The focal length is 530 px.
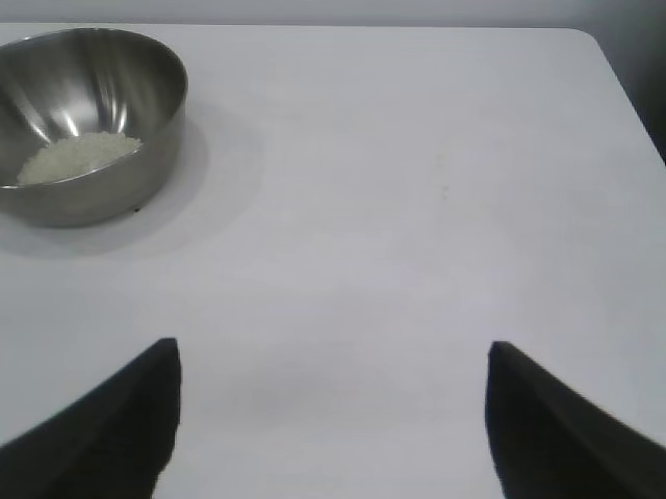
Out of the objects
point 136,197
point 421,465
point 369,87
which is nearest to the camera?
point 421,465

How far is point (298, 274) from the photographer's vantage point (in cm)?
39.7

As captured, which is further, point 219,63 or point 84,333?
point 219,63

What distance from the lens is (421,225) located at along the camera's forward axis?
42.8 cm

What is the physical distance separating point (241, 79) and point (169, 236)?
217mm

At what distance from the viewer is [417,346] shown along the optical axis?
0.36 meters

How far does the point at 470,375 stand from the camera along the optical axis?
0.35 m

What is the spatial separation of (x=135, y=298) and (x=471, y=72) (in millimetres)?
404

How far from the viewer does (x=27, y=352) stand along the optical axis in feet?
1.17

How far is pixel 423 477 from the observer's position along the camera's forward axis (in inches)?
12.05

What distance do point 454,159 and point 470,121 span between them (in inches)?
2.33

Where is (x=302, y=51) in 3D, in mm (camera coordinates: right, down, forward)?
(-38, -207, 593)

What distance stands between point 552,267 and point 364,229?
0.471ft

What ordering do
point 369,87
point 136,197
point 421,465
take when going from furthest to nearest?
point 369,87, point 136,197, point 421,465

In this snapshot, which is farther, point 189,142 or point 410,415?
point 189,142

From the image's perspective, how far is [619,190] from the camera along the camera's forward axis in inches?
17.79

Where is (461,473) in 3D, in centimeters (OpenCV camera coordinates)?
(7.1, 13.5, 30.7)

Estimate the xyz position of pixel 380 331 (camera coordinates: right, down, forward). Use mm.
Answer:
(30, 64, 367)

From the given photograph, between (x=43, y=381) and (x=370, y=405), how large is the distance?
0.687 feet

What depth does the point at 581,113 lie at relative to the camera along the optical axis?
0.52 metres

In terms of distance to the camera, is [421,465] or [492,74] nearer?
[421,465]

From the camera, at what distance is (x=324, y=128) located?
1.665 feet

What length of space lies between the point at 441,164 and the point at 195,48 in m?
0.31
